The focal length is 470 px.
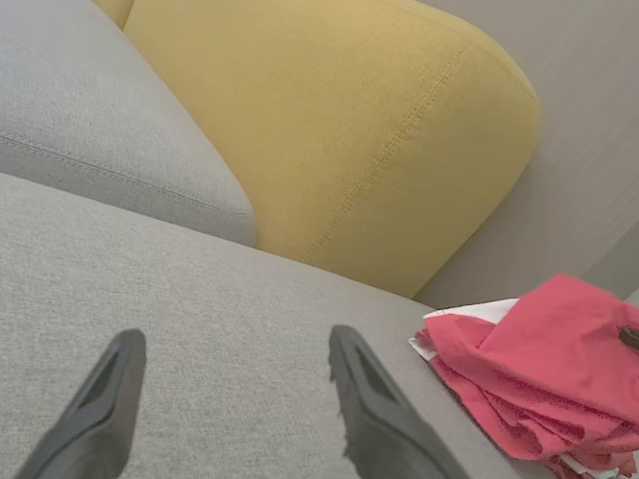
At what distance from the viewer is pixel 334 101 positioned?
0.692m

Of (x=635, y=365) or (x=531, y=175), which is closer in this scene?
(x=635, y=365)

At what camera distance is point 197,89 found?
957 millimetres

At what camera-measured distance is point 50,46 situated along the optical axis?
1.980 feet

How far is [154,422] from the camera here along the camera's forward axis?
176mm

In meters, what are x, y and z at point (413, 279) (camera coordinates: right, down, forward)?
(0.155, 0.070, 0.829)

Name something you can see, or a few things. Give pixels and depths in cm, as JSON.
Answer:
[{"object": "rounded yellow fabric back cushion", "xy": [331, 109], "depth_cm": 69.3}]

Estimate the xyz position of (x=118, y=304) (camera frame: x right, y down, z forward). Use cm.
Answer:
(-10.2, 3.3, 22.6)

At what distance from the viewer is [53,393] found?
157mm

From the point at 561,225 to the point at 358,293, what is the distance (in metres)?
0.428

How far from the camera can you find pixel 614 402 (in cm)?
36.1

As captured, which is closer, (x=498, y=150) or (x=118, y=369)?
(x=118, y=369)

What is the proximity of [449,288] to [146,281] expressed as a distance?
0.681m

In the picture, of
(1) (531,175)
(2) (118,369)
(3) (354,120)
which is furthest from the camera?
(1) (531,175)

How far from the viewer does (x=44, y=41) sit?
0.610 m

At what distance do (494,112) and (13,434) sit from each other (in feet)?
2.183

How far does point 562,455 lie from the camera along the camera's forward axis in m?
0.387

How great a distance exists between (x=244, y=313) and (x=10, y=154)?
30.4 centimetres
